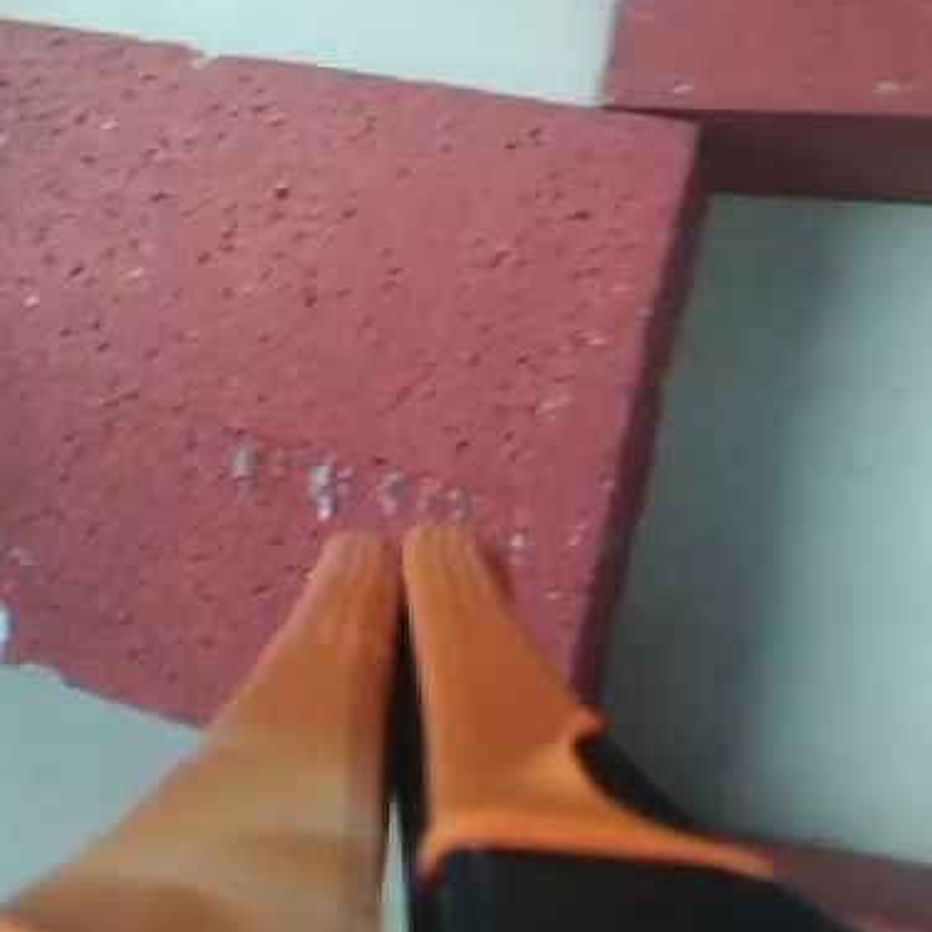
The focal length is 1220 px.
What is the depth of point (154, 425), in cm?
21.3
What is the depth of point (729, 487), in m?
0.238
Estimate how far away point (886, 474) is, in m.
0.231
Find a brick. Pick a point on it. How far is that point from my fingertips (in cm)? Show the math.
Where the fingertips would meet: at (407, 619), depth ≈ 12.0 cm
Brick: at (45, 323), depth ≈ 22.3 cm
Forward = object depth − fingertip depth = 22.3 − 12.0 = 10.3 cm
Right of the fingertips ≈ -6.6 cm
Down from the fingertips ≈ -2.7 cm
Straight-line distance = √(forward² + right² + down²) = √(10.3² + (-6.6)² + (-2.7)²) = 12.5 cm
